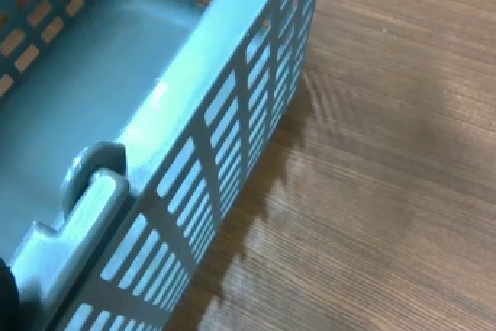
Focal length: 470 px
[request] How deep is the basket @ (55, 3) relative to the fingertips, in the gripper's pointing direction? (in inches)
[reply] Roughly 14.7 in.
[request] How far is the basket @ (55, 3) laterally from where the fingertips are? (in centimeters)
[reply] 19.6 cm left.
